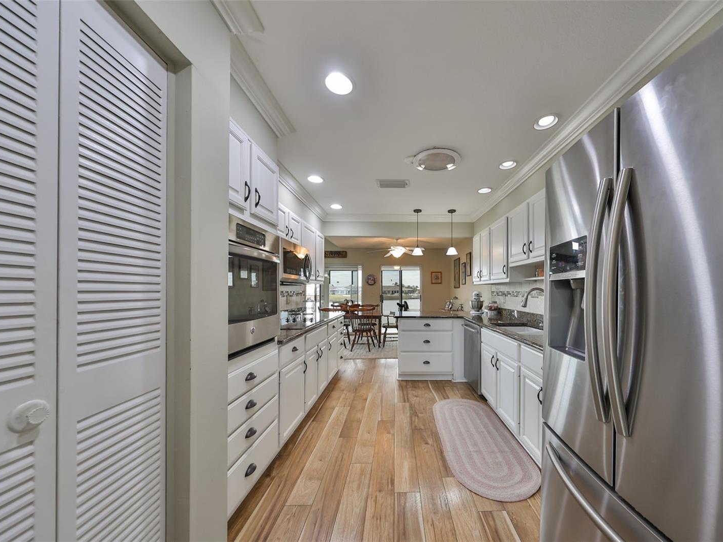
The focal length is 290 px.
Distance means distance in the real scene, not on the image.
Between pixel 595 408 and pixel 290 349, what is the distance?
1921mm

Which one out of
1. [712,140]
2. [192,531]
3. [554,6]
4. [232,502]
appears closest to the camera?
[712,140]

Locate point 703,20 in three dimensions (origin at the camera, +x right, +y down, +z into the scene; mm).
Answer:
(1529, -1118, 1184)

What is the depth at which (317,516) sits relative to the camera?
63.8 inches

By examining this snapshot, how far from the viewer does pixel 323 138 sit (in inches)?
97.8

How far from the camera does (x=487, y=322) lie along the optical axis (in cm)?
323

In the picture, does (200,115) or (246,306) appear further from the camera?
(246,306)

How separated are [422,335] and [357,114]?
2.82 meters

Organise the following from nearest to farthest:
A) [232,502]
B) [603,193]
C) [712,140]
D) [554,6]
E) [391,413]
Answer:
[712,140] < [603,193] < [554,6] < [232,502] < [391,413]

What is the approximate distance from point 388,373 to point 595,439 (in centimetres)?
357

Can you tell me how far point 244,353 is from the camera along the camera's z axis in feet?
5.41

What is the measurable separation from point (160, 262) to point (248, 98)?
4.44ft

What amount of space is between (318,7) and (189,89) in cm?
73

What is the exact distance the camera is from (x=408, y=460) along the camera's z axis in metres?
2.09

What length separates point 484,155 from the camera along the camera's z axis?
2.73 meters

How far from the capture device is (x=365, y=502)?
1.71m

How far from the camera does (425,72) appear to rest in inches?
65.3

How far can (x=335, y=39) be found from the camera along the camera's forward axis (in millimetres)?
1471

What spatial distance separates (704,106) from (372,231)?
4.75 meters

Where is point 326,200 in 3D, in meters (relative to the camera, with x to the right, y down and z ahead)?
(-0.49, -1.07, 4.33)

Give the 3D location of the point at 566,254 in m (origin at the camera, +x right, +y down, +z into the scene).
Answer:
(0.81, -0.06, 1.07)

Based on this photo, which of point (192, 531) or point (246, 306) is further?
point (246, 306)

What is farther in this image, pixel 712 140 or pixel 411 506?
pixel 411 506
